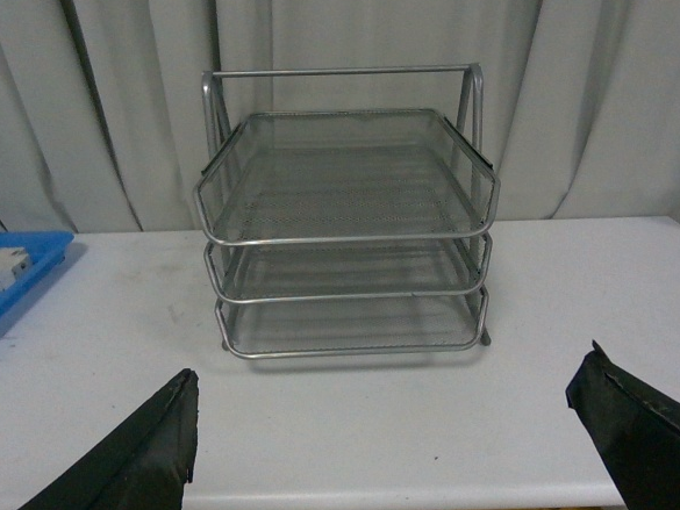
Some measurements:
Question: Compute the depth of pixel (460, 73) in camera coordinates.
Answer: 61.6 cm

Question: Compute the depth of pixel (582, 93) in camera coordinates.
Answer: 63.1 cm

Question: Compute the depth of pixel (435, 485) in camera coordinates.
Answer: 34.7 cm

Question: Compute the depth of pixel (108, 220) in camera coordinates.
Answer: 71.8 cm

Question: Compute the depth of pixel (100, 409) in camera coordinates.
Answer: 42.2 cm

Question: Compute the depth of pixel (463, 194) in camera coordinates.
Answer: 48.8 cm

